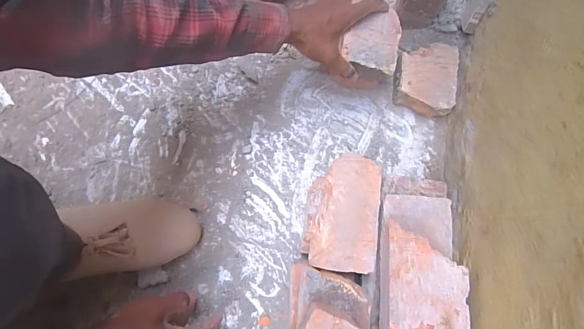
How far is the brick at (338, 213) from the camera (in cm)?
49.6
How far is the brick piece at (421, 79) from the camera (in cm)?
58.4
